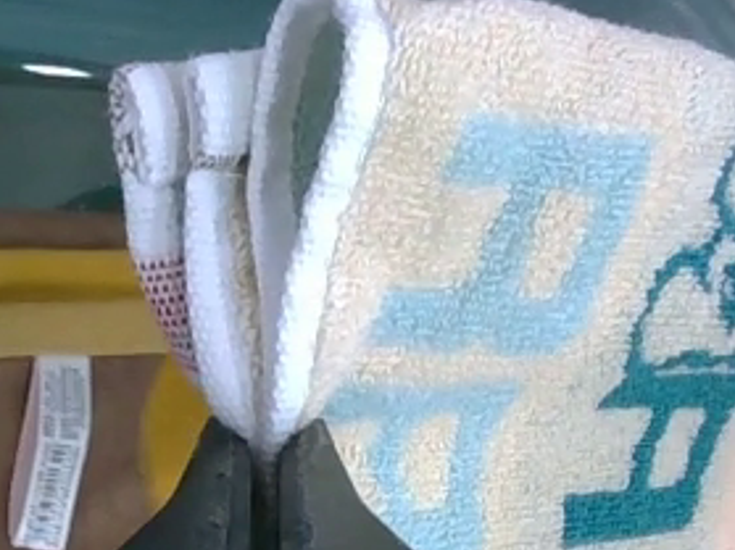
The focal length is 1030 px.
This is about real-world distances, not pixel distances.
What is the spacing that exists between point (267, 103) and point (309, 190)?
0.01m

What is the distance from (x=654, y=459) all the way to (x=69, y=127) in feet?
0.65

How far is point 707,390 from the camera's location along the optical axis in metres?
0.18

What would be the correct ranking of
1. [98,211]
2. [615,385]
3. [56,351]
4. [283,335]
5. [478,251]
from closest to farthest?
1. [283,335]
2. [478,251]
3. [615,385]
4. [56,351]
5. [98,211]

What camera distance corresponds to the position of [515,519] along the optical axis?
6.33 inches

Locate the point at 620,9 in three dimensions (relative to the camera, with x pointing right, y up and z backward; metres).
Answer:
(0.085, 0.090, -0.359)

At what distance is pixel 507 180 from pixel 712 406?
0.07 metres

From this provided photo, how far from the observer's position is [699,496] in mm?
184

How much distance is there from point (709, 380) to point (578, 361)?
31mm

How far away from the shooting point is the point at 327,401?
0.434 ft

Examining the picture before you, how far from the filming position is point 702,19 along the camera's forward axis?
1.216ft

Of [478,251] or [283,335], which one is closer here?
[283,335]

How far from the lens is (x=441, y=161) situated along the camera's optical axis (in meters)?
0.13

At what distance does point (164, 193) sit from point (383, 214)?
2.7cm

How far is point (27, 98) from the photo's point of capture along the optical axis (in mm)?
291

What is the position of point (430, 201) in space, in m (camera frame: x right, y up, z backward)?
(0.008, 0.010, -0.132)

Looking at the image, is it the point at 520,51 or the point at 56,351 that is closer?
the point at 520,51

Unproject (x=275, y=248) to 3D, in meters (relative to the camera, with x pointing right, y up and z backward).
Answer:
(-0.011, 0.003, -0.118)

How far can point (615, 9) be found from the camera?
360 millimetres

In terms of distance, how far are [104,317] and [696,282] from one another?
0.551 ft

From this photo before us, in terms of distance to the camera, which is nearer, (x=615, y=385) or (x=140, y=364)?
(x=615, y=385)

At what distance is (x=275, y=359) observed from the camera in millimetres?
117

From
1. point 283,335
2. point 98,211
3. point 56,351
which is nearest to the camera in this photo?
point 283,335
